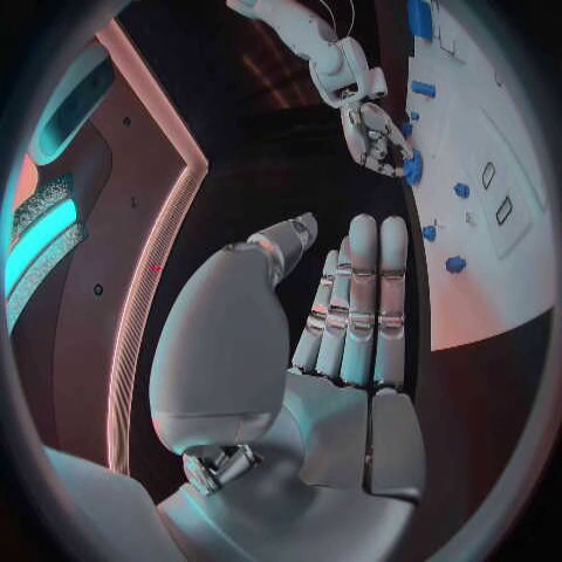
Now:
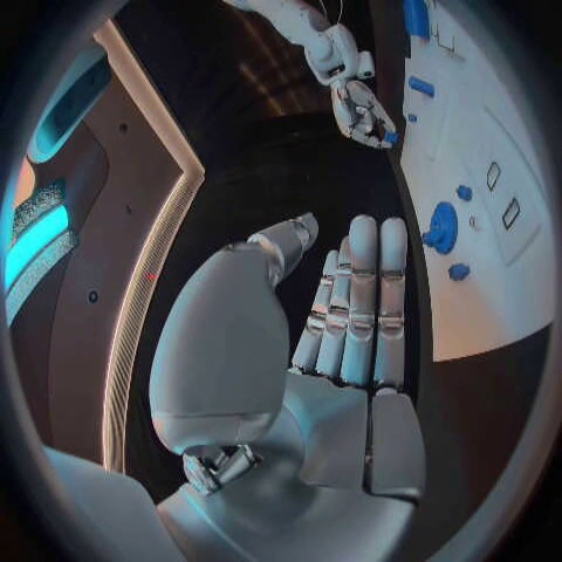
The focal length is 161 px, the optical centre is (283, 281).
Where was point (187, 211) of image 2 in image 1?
[191, 203]
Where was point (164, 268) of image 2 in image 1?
[168, 260]
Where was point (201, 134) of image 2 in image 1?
[205, 126]
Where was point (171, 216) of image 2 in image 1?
[175, 208]
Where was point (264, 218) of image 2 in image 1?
[268, 210]
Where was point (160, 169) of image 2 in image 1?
[164, 161]
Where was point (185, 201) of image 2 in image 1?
[189, 194]
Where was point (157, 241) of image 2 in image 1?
[161, 234]
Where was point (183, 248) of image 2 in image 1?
[187, 240]
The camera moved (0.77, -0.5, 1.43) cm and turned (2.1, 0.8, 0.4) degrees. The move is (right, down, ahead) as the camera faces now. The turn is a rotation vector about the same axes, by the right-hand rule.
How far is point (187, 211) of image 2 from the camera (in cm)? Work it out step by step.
In image 1: (191, 203)
Lens distortion: too large to triangulate
Depth by eye ≈ 124.3 cm
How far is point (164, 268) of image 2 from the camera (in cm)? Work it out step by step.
In image 1: (168, 260)
Lens distortion: too large to triangulate
Depth by eye ≈ 103.1 cm
